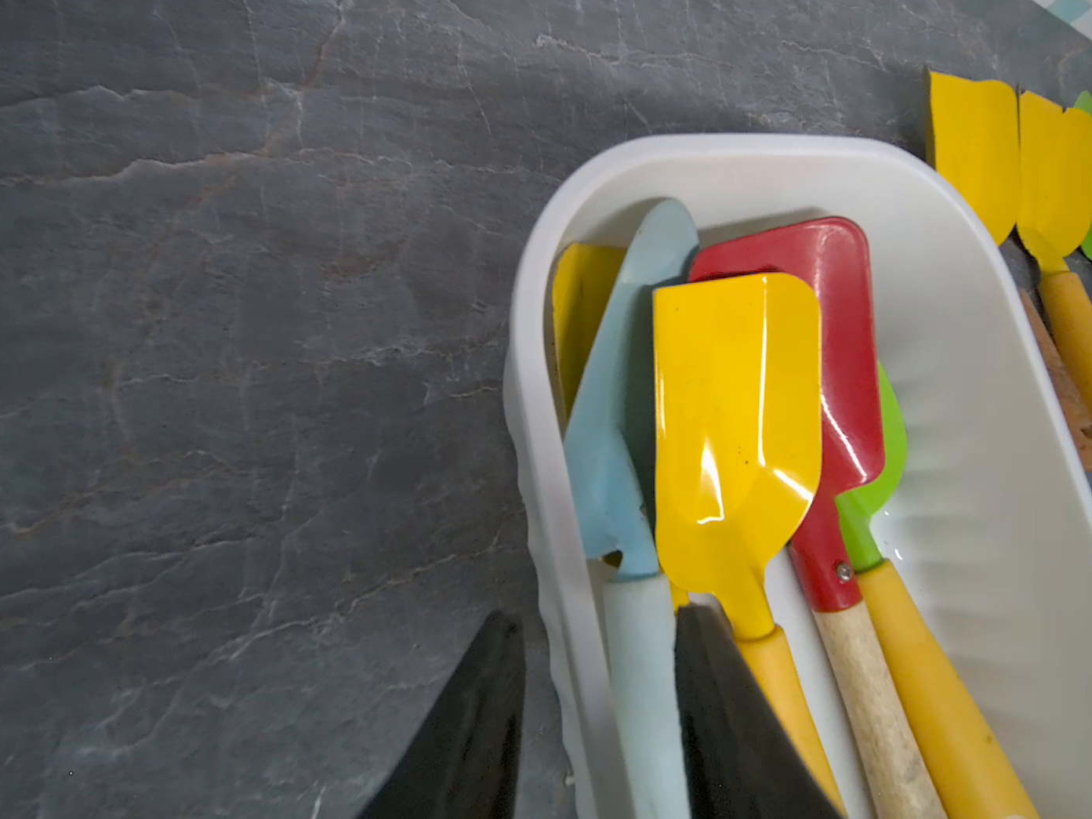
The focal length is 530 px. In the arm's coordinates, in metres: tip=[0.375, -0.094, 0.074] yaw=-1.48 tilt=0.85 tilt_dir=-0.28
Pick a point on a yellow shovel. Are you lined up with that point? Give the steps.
Yellow shovel: pixel (739, 327)
Spot straight below the gripper: (581, 641)
Error right in the picture ≈ 0.055 m
Error up in the picture ≈ 0.069 m
Picture right, in the arm's axes = (cos(yaw), sin(yaw)) = (cos(-1.48), sin(-1.48)) = (0.091, -0.996)
Picture up, in the arm's axes = (-sin(yaw), cos(yaw)) = (0.996, 0.091)
Move = error right × picture right + error up × picture up = 0.055 × (0.091, -0.996) + 0.069 × (0.996, 0.091) = (0.074, -0.049) m
New position = tip + move = (0.375, -0.094) + (0.074, -0.049) = (0.449, -0.143) m
Length of the move = √(0.074² + (-0.049)²) = 0.089 m
Lined up (within 0.02 m)? 0.089 ≥ 0.02, so no
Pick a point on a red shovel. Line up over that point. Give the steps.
Red shovel: pixel (818, 249)
Spot straight below the gripper: (581, 641)
Error right in the picture ≈ 0.089 m
Error up in the picture ≈ 0.099 m
Picture right, in the arm's axes = (cos(yaw), sin(yaw)) = (cos(-1.48), sin(-1.48)) = (0.091, -0.996)
Picture up, in the arm's axes = (-sin(yaw), cos(yaw)) = (0.996, 0.091)
Move = error right × picture right + error up × picture up = 0.089 × (0.091, -0.996) + 0.099 × (0.996, 0.091) = (0.107, -0.080) m
New position = tip + move = (0.375, -0.094) + (0.107, -0.080) = (0.482, -0.174) m
Length of the move = √(0.107² + (-0.080)²) = 0.134 m
Lined up before the move (within 0.02 m)? 0.134 ≥ 0.02, so no
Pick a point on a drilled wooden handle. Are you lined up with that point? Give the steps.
Drilled wooden handle: pixel (901, 788)
Spot straight below the gripper: (581, 641)
Error right in the picture ≈ 0.127 m
Error up in the picture ≈ -0.057 m
Picture right, in the arm's axes = (cos(yaw), sin(yaw)) = (cos(-1.48), sin(-1.48)) = (0.091, -0.996)
Picture up, in the arm's axes = (-sin(yaw), cos(yaw)) = (0.996, 0.091)
Move = error right × picture right + error up × picture up = 0.127 × (0.091, -0.996) + (-0.057) × (0.996, 0.091) = (-0.045, -0.132) m
New position = tip + move = (0.375, -0.094) + (-0.045, -0.132) = (0.330, -0.226) m
Length of the move = √((-0.045)² + (-0.132)²) = 0.139 m
Lined up (within 0.02 m)? 0.139 ≥ 0.02, so no
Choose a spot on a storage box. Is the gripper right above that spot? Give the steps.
Storage box: pixel (990, 527)
Spot straight below the gripper: (581, 641)
Error right in the picture ≈ 0.164 m
Error up in the picture ≈ 0.017 m
Picture right, in the arm's axes = (cos(yaw), sin(yaw)) = (cos(-1.48), sin(-1.48)) = (0.091, -0.996)
Picture up, in the arm's axes = (-sin(yaw), cos(yaw)) = (0.996, 0.091)
Move = error right × picture right + error up × picture up = 0.164 × (0.091, -0.996) + 0.017 × (0.996, 0.091) = (0.032, -0.162) m
New position = tip + move = (0.375, -0.094) + (0.032, -0.162) = (0.407, -0.256) m
Length of the move = √(0.032² + (-0.162)²) = 0.165 m
Lined up (within 0.02 m)? 0.165 ≥ 0.02, so no
